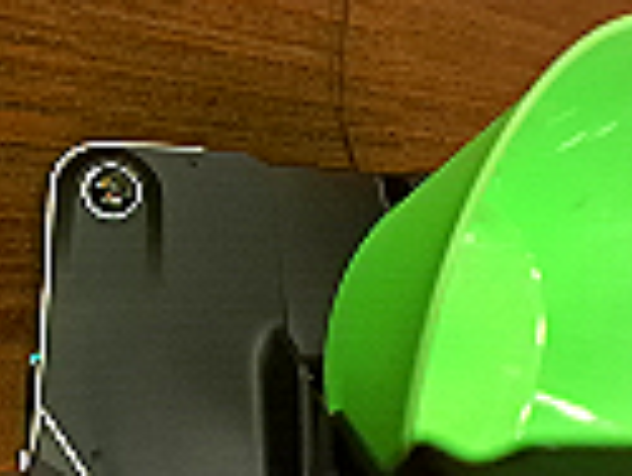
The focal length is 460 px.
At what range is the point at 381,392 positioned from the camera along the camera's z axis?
0.393 ft

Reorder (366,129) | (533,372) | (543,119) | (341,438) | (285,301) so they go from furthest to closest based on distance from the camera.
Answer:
(366,129), (285,301), (533,372), (543,119), (341,438)

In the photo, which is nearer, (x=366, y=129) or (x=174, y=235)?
(x=174, y=235)

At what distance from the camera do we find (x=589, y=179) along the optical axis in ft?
0.545

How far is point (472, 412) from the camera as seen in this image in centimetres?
17.0

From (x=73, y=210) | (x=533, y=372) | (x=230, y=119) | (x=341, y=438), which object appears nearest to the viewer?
(x=341, y=438)

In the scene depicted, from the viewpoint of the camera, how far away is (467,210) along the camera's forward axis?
111 millimetres

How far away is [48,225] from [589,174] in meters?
0.413

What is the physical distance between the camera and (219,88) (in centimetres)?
79.1

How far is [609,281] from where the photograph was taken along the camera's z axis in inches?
6.98

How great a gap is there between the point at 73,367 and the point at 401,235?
36.1cm

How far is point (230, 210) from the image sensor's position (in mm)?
482

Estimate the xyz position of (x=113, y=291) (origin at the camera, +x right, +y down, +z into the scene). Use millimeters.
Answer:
(-188, 50, 411)

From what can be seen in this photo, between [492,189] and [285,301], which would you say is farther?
[285,301]

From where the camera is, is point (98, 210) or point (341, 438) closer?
point (341, 438)

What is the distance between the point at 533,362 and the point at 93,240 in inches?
14.76

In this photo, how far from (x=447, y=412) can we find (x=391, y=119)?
81.8 centimetres

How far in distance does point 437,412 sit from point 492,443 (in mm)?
25

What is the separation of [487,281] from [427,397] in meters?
0.047

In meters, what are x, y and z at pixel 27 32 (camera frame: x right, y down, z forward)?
(-0.402, -0.286, 0.604)

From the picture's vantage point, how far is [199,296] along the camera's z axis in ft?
1.450

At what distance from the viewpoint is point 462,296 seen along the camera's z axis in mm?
169

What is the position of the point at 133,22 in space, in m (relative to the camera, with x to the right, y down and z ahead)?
(-0.285, -0.338, 0.695)
